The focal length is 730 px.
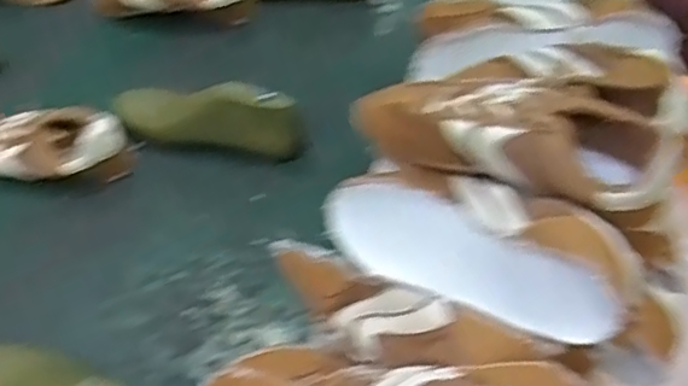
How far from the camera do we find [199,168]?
831 mm

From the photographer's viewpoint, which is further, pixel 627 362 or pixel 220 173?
pixel 220 173

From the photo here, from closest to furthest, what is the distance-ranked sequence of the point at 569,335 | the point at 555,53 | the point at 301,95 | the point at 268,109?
the point at 569,335
the point at 555,53
the point at 268,109
the point at 301,95

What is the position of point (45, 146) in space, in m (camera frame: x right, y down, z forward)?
(-0.329, -0.051, 0.799)

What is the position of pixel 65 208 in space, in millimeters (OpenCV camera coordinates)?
(-315, 17, 824)

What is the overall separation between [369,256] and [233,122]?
30.6 cm

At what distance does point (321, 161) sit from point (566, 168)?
39.5 cm

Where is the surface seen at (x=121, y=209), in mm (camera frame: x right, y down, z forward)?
(-250, 18, 817)

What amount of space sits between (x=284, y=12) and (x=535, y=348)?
69.7 centimetres

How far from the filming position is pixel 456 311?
18.84 inches

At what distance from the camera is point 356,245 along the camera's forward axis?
56.4 centimetres

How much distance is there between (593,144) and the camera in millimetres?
537

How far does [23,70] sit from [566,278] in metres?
0.791

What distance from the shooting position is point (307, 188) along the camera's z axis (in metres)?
0.796

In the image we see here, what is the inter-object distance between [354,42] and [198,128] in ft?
0.869

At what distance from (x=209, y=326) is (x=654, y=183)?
0.420 meters

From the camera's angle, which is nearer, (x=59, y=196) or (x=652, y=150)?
(x=652, y=150)

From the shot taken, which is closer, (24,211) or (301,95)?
(24,211)

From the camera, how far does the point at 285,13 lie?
1.022 m

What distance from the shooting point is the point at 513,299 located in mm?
487

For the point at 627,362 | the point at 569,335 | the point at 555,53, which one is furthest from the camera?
the point at 555,53

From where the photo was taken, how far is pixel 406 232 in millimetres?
537

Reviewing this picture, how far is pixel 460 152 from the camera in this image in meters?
0.502
